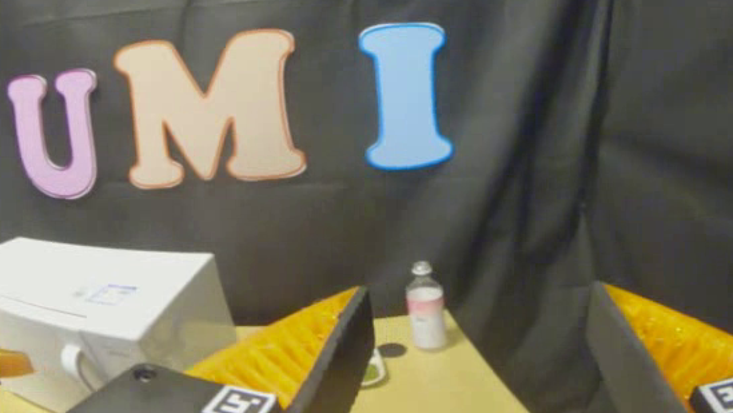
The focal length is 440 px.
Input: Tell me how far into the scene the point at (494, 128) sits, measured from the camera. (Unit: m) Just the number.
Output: 0.810
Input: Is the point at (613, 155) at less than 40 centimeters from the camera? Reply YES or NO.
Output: NO
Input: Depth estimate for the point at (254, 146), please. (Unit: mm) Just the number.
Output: 815
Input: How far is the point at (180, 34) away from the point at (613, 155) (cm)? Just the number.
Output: 94.0
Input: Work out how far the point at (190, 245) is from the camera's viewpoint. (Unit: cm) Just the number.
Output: 86.8
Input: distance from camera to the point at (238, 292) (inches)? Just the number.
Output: 35.1
